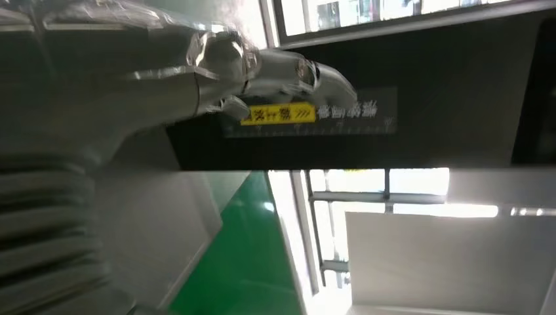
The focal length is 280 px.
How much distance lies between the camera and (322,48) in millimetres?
320
